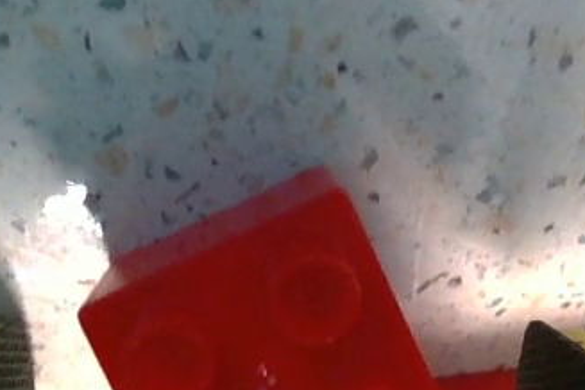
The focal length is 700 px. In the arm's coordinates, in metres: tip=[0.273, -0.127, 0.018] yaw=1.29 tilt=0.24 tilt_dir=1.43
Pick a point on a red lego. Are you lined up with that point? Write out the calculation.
Red lego: pixel (256, 349)
Where the gripper would land: (275, 362)
Offset right in the picture ≈ -0.005 m
Offset up in the picture ≈ 0.017 m
Picture right, in the arm's axes = (cos(yaw), sin(yaw)) = (cos(1.29), sin(1.29)) = (0.277, 0.961)
Picture up, in the arm's axes = (-sin(yaw), cos(yaw)) = (-0.961, 0.277)
Move = offset right × picture right + offset up × picture up = -0.005 × (0.277, 0.961) + 0.017 × (-0.961, 0.277) = (-0.018, 0.000) m
Target = tip + move = (0.273, -0.127) + (-0.018, 0.000) = (0.255, -0.127) m
Distance to move = √((-0.018)² + 0.000²) = 0.018 m
Lined up (within 0.02 m)? 0.018 < 0.02, so yes
